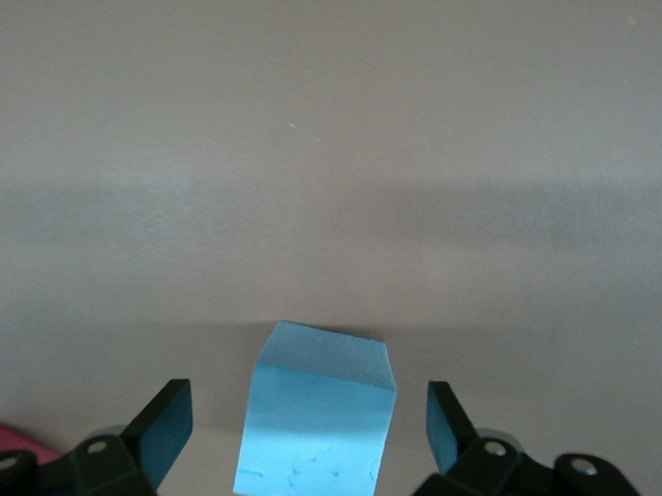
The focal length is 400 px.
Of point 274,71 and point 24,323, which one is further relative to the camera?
point 24,323

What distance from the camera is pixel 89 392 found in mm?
231

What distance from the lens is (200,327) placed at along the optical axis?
0.730 feet

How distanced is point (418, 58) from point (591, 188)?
111 millimetres

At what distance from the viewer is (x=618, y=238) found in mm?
206

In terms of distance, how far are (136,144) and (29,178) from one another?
2.50 inches

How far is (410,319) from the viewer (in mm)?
216

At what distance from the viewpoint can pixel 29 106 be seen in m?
0.21

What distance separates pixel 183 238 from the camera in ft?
0.71

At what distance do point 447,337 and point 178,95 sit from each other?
0.628 ft

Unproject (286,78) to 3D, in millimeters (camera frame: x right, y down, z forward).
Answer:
(-25, -89, 204)

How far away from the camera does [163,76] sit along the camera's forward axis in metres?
0.21

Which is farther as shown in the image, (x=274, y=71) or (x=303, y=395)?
(x=274, y=71)

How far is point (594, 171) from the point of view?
20.3 cm

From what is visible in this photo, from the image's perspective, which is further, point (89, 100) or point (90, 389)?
point (90, 389)

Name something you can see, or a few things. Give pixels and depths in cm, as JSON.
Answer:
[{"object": "light blue block", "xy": [316, 414], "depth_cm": 16.3}]

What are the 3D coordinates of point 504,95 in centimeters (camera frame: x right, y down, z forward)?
(8.6, -7.9, 20.1)

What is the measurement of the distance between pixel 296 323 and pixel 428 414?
0.304ft
